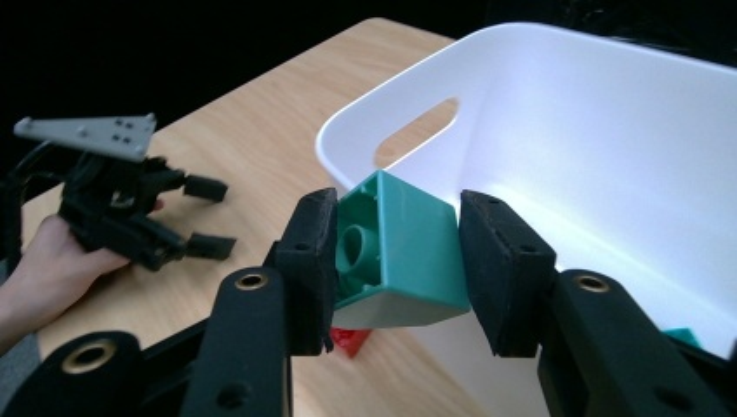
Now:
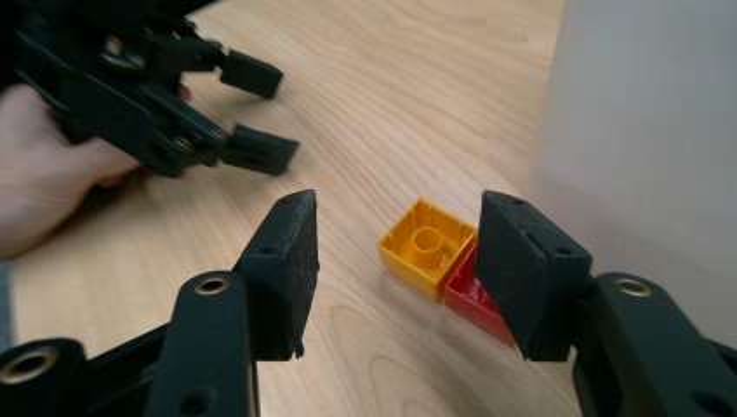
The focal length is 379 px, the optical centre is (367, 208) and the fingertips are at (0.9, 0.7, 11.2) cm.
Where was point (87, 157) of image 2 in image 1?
[97, 260]
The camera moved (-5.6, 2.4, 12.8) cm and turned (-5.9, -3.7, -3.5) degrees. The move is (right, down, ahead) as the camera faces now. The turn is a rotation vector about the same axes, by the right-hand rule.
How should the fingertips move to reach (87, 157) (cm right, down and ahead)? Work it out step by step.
Same point in image 1: (97, 260)
Lens distortion: small
Without the rotation = (97, 260) rotated by (5.9, 3.7, 3.5) degrees = (133, 204)
Shift in y = 204 - 157 = 47 px
Pixels from centre = 204 - 208 = -4 px
Depth = (focal length * move down - pixels from centre * move ahead) / shift = (379 * 2.4 - (-4) * 12.8) / 47 = (909.6 - (-51.2)) / 47 = 960.8 / 47 = 20.4 cm
Right of the camera = (x - centre x) * depth / focal length = (87 - 367) * 20.4 / 379 = -15.1 cm
Down from the camera = (y - centre y) * depth / focal length = (157 - 208) * 20.4 / 379 = -2.7 cm
Offset = (right, down, depth) - fingertips = (-15.1, -2.7, 20.4) - (0.9, 0.7, 11.2) = (-16.0, -3.4, 9.2) cm
Between the fingers? no
